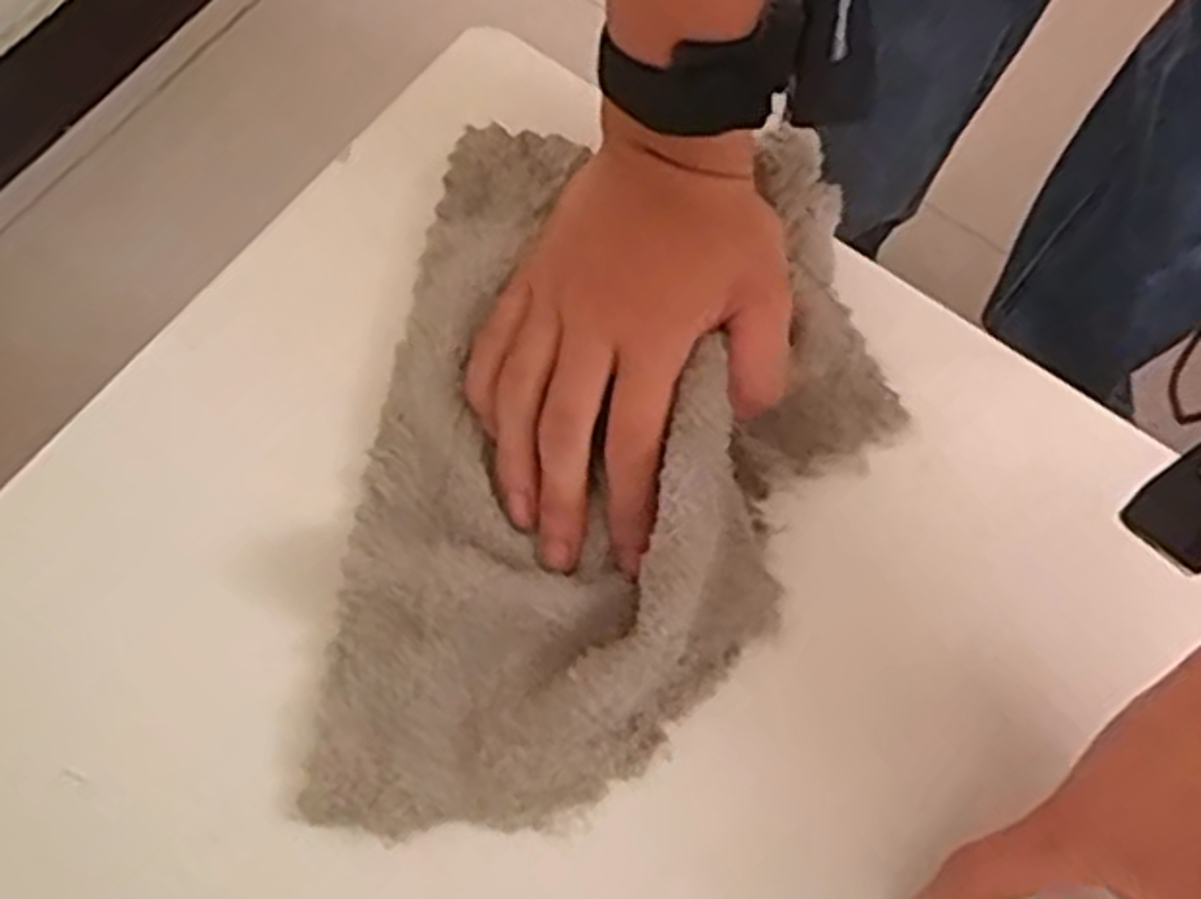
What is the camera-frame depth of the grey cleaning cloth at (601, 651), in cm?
39.4
